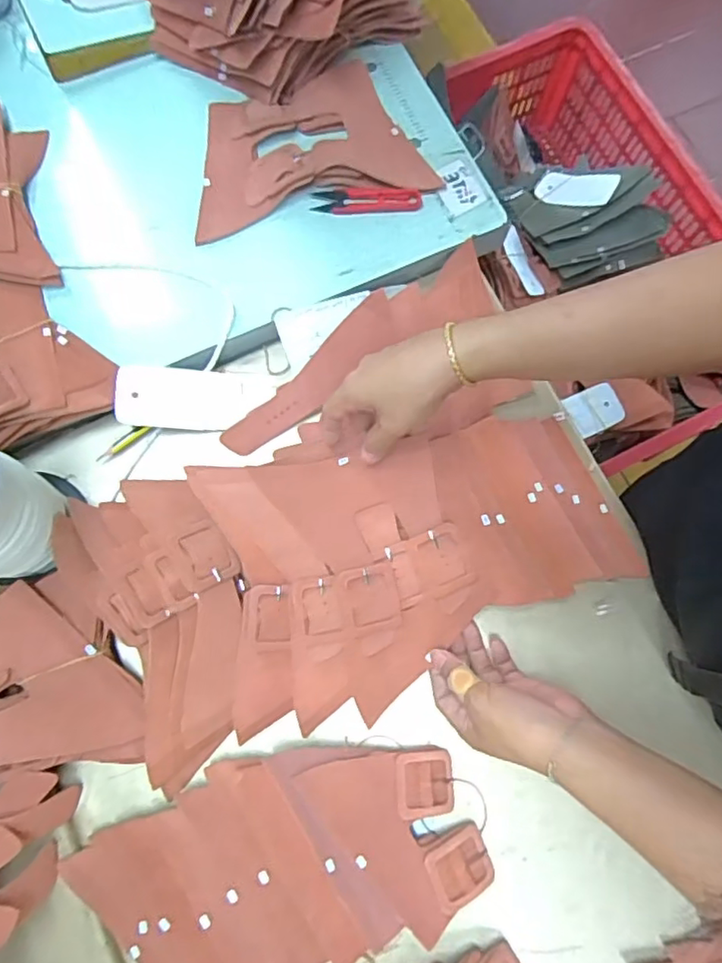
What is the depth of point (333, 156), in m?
0.553
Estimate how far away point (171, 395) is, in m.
0.518
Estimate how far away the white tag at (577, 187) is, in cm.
79.4
